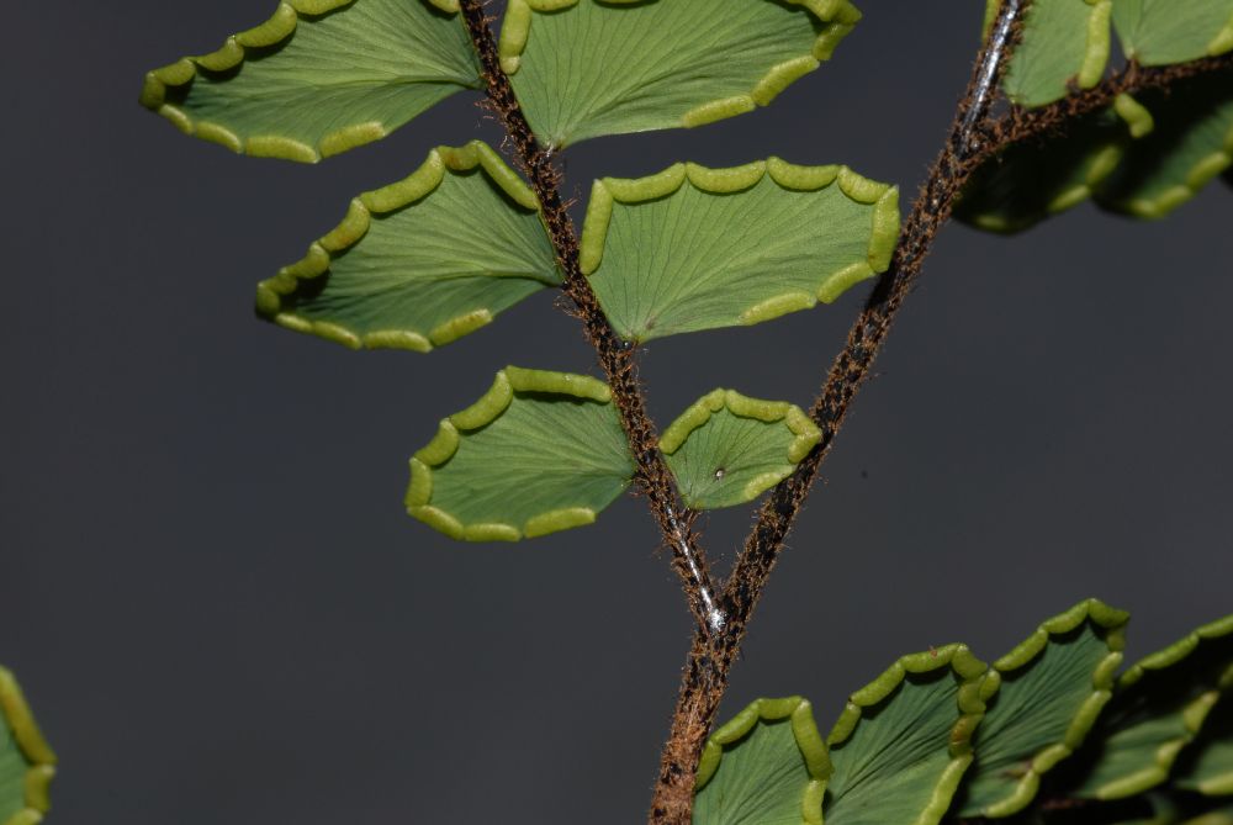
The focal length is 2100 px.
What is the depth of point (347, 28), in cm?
10.4
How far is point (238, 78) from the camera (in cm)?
10.2
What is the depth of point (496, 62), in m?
0.103
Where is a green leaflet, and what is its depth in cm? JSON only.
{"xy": [731, 244], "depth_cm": 10.7}
